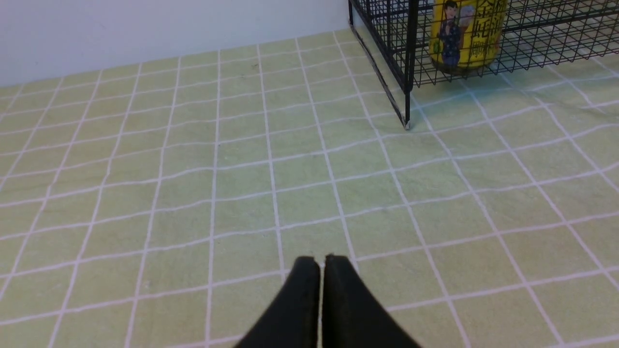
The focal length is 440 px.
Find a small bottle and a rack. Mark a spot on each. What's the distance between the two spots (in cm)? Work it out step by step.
Small bottle: at (467, 23), depth: about 38.4 cm
Rack: at (557, 32), depth: about 51.5 cm
Gap in the image plane: about 15.7 cm
Depth gap = 51.5 - 38.4 = 13.1 cm
Total distance = sqrt(gap in the image plane^2 + depth gap^2) = sqrt(15.7^2 + 13.1^2) = 20.4 cm
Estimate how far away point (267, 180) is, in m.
0.369
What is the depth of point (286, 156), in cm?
39.1
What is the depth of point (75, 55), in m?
0.539
